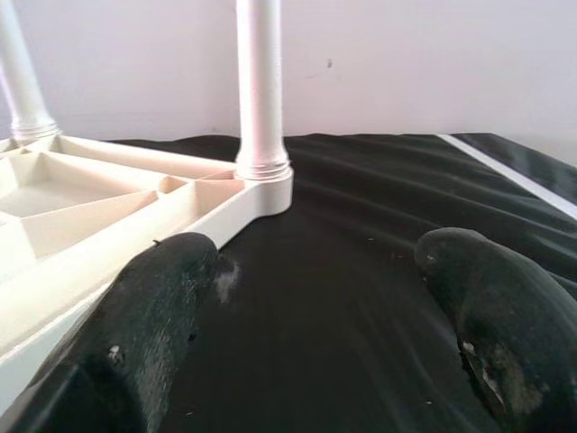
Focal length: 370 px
The distance between the lens and the spot at (259,228) is 28.5 centimeters.
In the real scene, the spot at (509,299) and the spot at (251,136) are separated by 26.6 centimeters, point to point.
Out of the spot at (380,409) and the spot at (521,326), closest to the camera is the spot at (521,326).
As for the spot at (433,176) and the spot at (251,136), the farther away is the spot at (433,176).
The camera sees the spot at (343,416) at a depth of 14.4 centimeters.
